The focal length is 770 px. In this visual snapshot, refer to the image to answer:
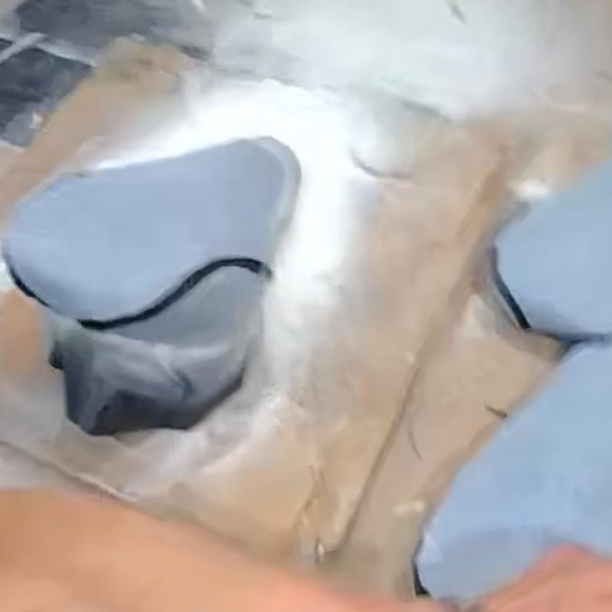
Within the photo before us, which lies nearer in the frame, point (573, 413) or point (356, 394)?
point (573, 413)

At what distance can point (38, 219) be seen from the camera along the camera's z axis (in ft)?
2.108

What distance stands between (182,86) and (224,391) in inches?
19.26

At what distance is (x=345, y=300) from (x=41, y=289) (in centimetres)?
28.5

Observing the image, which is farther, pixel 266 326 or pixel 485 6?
pixel 485 6

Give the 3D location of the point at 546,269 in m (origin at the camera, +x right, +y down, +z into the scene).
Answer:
(0.223, -0.034, 0.710)

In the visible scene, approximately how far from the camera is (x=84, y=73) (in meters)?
1.067

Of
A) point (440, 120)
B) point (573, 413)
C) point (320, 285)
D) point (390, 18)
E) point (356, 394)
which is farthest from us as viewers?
point (390, 18)

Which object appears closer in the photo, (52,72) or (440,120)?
(440,120)

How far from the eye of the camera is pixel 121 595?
36.3 centimetres

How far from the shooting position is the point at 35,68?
43.70 inches

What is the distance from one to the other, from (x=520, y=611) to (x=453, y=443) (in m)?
0.237

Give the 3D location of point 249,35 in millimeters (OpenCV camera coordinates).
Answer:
(-81, -386, 1099)

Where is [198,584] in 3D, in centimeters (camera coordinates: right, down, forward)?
(-5.1, 13.2, 37.4)

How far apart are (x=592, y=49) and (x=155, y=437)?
75.3cm

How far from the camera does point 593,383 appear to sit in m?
0.634

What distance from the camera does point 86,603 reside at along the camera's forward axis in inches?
14.19

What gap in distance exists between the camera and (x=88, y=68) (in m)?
1.067

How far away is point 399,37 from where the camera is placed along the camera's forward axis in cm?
105.8

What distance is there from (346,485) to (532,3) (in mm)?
670

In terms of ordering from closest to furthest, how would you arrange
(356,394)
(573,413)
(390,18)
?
(573,413) < (356,394) < (390,18)

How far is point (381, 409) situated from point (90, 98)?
2.047 feet

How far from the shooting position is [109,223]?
25.59 inches
